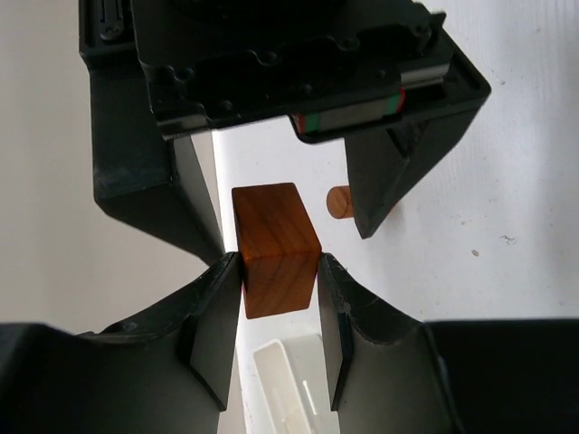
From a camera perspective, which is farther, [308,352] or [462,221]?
[308,352]

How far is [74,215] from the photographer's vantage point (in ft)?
1.738

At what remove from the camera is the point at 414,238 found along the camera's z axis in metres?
0.316

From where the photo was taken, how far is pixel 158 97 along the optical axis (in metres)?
0.086

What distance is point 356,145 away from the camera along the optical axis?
0.493 ft

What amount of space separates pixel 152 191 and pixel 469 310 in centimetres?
26.8

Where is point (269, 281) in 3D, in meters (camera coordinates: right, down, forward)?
(-0.009, 0.024, 0.140)

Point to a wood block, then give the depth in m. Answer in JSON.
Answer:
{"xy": [271, 244], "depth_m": 0.133}

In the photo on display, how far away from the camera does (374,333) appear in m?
0.068

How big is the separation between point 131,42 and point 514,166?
0.796ft

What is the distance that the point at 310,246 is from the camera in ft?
0.441

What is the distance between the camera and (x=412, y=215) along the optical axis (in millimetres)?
315

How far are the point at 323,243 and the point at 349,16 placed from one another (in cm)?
34.3

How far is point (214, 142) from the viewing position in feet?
2.126

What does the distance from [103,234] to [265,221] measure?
0.499 metres

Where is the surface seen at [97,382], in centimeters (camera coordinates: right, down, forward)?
(-2.5, 2.1, 4.6)

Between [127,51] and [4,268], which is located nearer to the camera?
[127,51]

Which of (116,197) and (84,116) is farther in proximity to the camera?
(84,116)
